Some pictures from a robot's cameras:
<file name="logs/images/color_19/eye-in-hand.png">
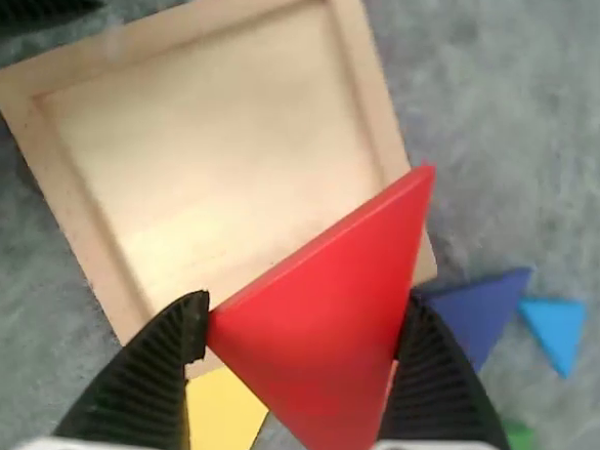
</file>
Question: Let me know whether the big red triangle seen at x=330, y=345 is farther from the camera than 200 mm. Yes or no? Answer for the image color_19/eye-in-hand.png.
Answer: no

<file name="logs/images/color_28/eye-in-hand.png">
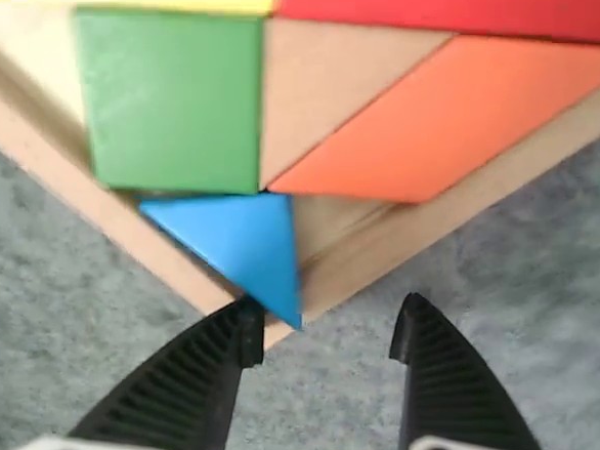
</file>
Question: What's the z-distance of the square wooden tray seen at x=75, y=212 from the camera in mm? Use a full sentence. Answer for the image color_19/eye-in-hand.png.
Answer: From the lens, the square wooden tray seen at x=75, y=212 is about 157 mm away.

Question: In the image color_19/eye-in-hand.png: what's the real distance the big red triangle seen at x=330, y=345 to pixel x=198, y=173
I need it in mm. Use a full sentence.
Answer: The big red triangle seen at x=330, y=345 and pixel x=198, y=173 are 82 mm apart.

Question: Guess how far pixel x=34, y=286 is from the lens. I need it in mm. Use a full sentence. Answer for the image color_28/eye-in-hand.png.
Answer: Seen from the camera, pixel x=34, y=286 lies at a depth of 124 mm.

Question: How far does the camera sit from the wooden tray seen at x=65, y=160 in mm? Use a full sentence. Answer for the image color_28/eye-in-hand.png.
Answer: The distance from the camera to the wooden tray seen at x=65, y=160 is 107 mm.

